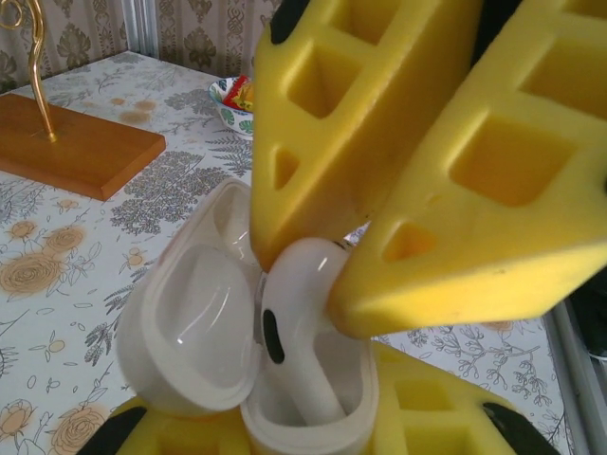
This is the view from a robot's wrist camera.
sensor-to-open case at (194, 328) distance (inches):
2.1
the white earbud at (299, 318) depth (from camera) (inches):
2.2
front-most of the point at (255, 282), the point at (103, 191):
point at (255, 282)
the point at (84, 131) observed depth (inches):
16.9
